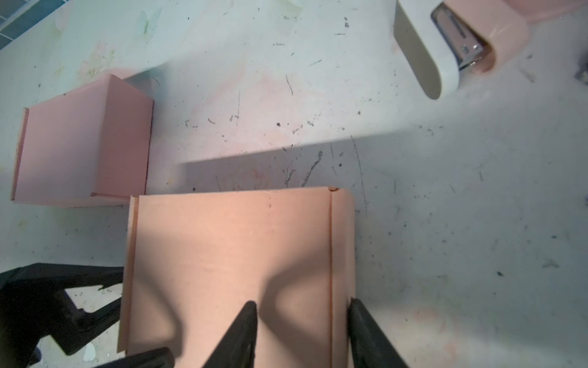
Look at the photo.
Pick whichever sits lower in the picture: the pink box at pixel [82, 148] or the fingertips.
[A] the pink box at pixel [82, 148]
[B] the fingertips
B
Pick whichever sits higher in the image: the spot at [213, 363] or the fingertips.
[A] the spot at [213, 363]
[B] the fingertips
B
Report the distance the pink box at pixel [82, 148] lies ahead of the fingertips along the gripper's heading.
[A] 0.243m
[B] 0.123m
B
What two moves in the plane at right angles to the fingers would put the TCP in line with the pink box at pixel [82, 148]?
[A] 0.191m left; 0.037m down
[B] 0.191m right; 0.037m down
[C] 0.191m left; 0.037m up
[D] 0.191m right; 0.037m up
C
